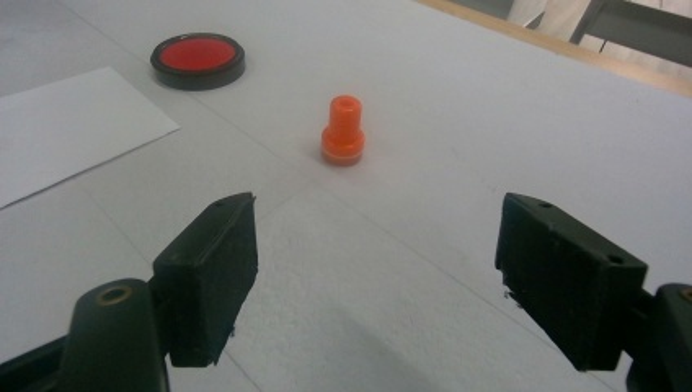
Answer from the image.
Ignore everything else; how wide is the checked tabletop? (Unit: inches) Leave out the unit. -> No checked tabletop visible
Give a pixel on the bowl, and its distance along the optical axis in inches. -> Bowl not visible
